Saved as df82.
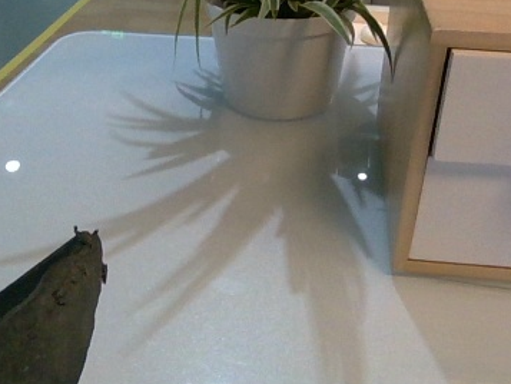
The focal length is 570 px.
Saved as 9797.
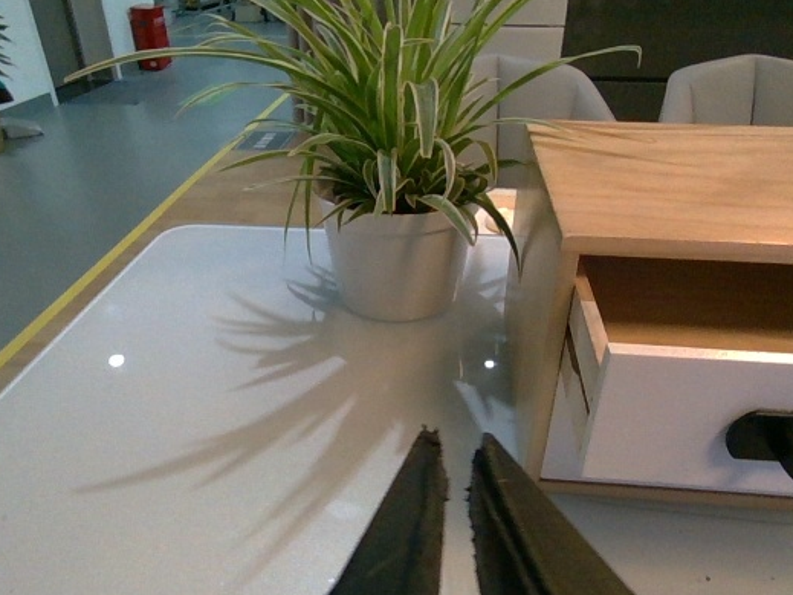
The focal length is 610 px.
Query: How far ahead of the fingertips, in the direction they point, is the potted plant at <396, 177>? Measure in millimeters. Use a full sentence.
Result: To be level with the potted plant at <396, 177>, the gripper must still advance 413 millimetres.
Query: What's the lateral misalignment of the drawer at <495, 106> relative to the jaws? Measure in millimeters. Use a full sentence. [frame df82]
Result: In the left-right direction, the drawer at <495, 106> is displaced from the claw by 125 millimetres right.
